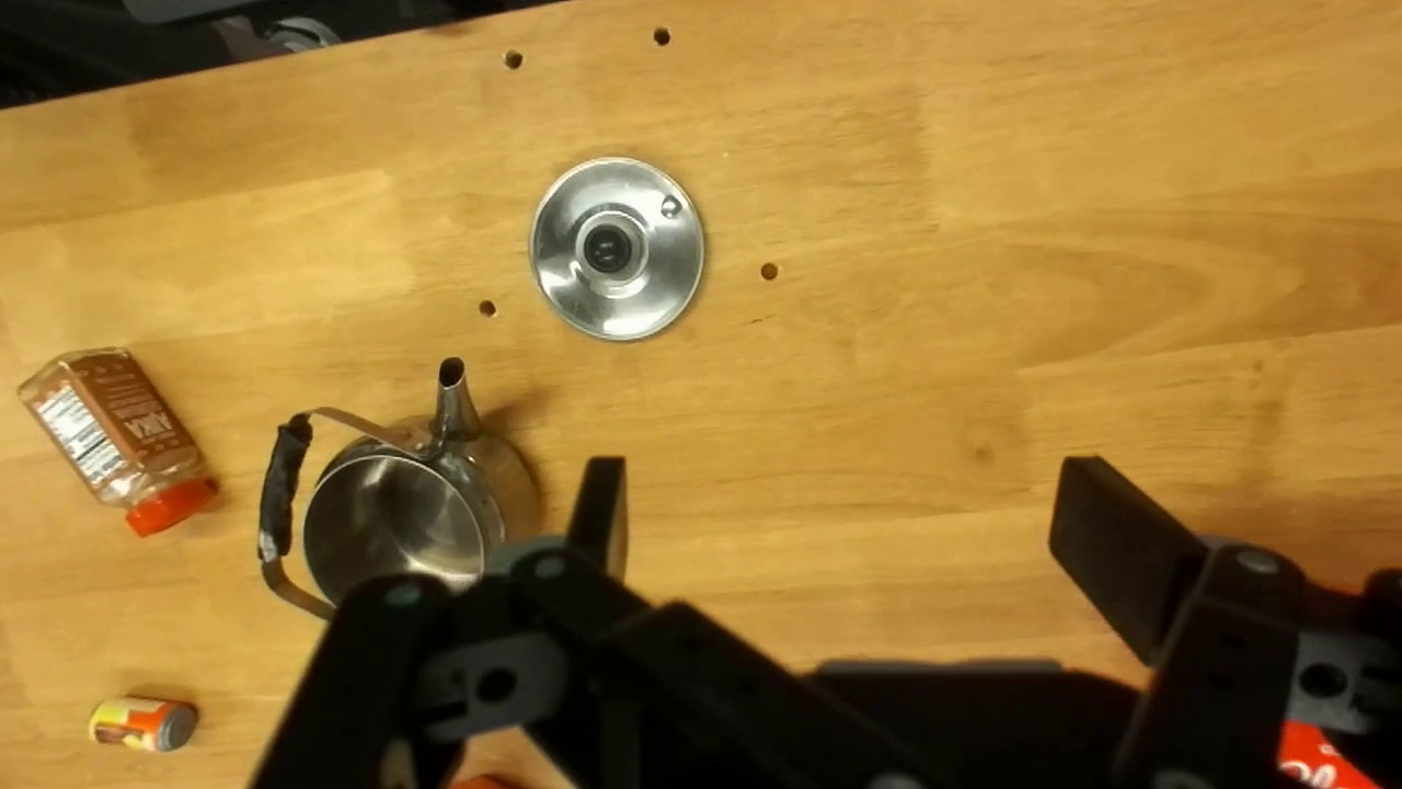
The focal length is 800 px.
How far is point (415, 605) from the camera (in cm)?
10.2
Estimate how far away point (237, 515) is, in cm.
48.9
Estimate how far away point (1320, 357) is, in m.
0.393
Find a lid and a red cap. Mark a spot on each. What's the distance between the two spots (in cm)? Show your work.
Lid: pixel (616, 231), depth ≈ 40.7 cm
Red cap: pixel (182, 500), depth ≈ 45.8 cm
Gap in the image plane ≈ 29.0 cm
Depth gap = 45.8 − 40.7 = 5.1 cm
Total distance = √(gap in the image plane² + depth gap²) = √(29.0² + 5.1²) = 29.4 cm
